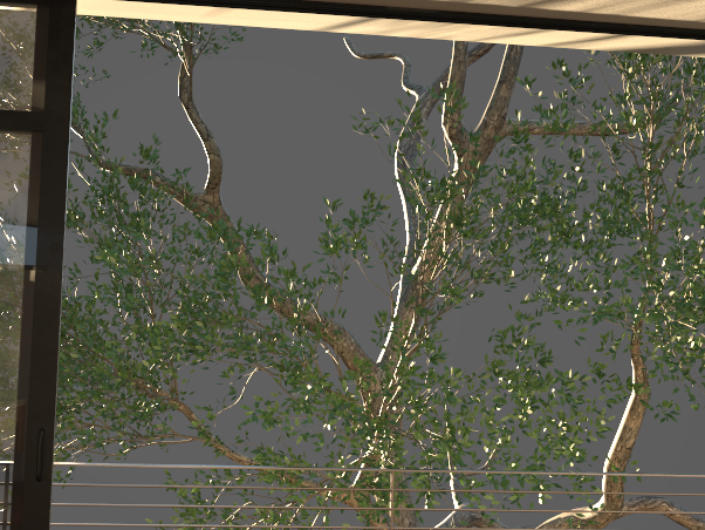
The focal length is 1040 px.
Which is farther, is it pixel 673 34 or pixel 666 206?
pixel 666 206

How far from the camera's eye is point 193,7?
12.8 ft

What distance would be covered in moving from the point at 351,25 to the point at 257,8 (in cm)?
60

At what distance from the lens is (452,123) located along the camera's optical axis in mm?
12044

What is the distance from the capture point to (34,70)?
3.47 m

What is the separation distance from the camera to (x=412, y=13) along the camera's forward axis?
3.67 metres

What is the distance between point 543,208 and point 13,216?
560 centimetres

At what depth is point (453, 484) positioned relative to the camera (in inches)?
572

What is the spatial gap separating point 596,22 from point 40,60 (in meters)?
1.95

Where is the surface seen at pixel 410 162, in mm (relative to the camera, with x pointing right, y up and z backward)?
(817, 1447, -14625)

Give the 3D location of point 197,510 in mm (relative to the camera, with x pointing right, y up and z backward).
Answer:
(-1246, -1964, -8265)

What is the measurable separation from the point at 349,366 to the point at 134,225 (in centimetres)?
419

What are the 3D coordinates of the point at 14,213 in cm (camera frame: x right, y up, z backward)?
(-112, 17, -342)

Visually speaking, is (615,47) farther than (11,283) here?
Yes

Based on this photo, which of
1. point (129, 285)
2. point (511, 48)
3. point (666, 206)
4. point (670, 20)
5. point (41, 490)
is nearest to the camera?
point (41, 490)

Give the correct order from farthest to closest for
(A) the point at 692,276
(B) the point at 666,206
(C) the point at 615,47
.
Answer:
(B) the point at 666,206 > (A) the point at 692,276 > (C) the point at 615,47

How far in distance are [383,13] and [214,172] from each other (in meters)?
7.83

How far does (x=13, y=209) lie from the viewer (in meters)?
3.42

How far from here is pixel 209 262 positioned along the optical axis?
967 centimetres

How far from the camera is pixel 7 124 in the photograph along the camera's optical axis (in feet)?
11.3

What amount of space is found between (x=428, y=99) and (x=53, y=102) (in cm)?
1205

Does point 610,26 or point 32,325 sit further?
point 610,26

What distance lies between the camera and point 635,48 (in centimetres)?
443
